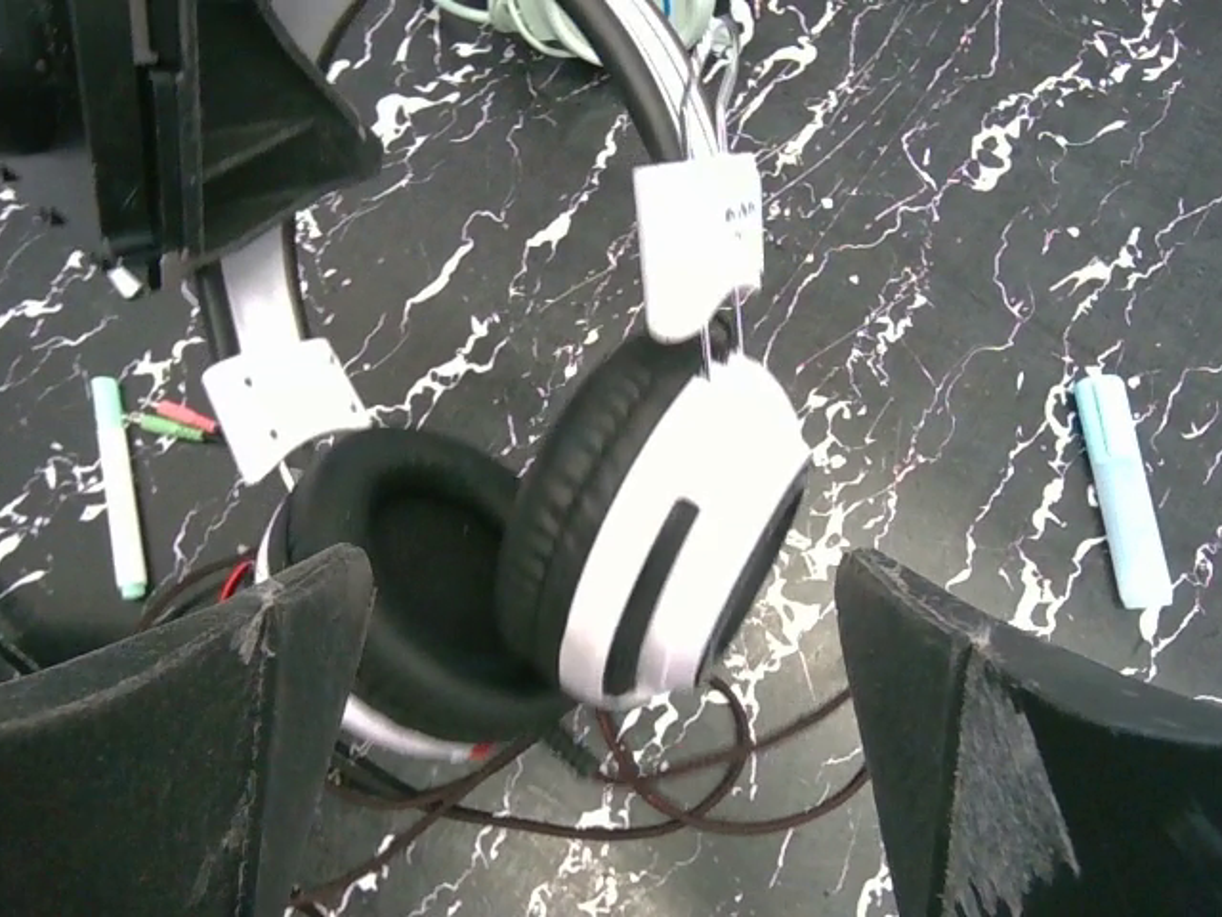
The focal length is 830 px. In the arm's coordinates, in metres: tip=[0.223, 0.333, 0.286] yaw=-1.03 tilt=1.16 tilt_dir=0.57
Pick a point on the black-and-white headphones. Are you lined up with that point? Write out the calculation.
Black-and-white headphones: at (627, 543)
Spot straight below the gripper: (616, 590)
Error right in the image: about 0.003 m
Error up in the image: about 0.010 m
Image right, in the arm's axes = (cos(yaw), sin(yaw)) = (cos(-1.03), sin(-1.03)) = (0.515, -0.857)
Image up, in the arm's axes = (-sin(yaw), cos(yaw)) = (0.857, 0.515)
Move = error right * image right + error up * image up = 0.003 * (0.515, -0.857) + 0.010 * (0.857, 0.515) = (0.010, 0.003) m
New position = tip + move = (0.223, 0.333) + (0.010, 0.003) = (0.233, 0.336) m
Length of the move = sqrt(0.010^2 + 0.003^2) = 0.010 m
Lined up (within 0.02 m)? 0.010 < 0.02, so yes
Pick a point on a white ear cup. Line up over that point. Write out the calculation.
White ear cup: at (722, 459)
Spot straight below the gripper: (616, 590)
Error right in the image: about 0.024 m
Error up in the image: about 0.029 m
Image right, in the arm's axes = (cos(yaw), sin(yaw)) = (cos(-1.03), sin(-1.03)) = (0.515, -0.857)
Image up, in the arm's axes = (-sin(yaw), cos(yaw)) = (0.857, 0.515)
Move = error right * image right + error up * image up = 0.024 * (0.515, -0.857) + 0.029 * (0.857, 0.515) = (0.037, -0.006) m
New position = tip + move = (0.223, 0.333) + (0.037, -0.006) = (0.260, 0.327) m
Length of the move = sqrt(0.037^2 + (-0.006)^2) = 0.037 m
Lined up to begin with (within 0.02 m)? 0.037 >= 0.02, so no
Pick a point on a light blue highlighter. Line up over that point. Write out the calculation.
Light blue highlighter: at (1098, 390)
Spot straight below the gripper: (616, 590)
Error right in the image: about 0.224 m
Error up in the image: about 0.128 m
Image right, in the arm's axes = (cos(yaw), sin(yaw)) = (cos(-1.03), sin(-1.03)) = (0.515, -0.857)
Image up, in the arm's axes = (-sin(yaw), cos(yaw)) = (0.857, 0.515)
Move = error right * image right + error up * image up = 0.224 * (0.515, -0.857) + 0.128 * (0.857, 0.515) = (0.225, -0.126) m
New position = tip + move = (0.223, 0.333) + (0.225, -0.126) = (0.448, 0.207) m
Length of the move = sqrt(0.225^2 + (-0.126)^2) = 0.258 m
Lined up to begin with (within 0.02 m)? 0.258 >= 0.02, so no
